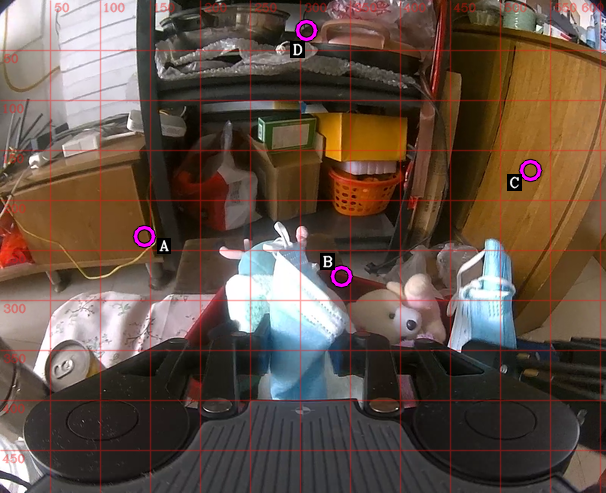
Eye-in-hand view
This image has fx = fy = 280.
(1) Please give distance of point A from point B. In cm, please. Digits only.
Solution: 47.2
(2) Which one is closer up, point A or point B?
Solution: point B
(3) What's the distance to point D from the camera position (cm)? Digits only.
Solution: 44.7
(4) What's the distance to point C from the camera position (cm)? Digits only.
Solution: 46.9
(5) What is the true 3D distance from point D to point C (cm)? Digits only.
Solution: 58.1
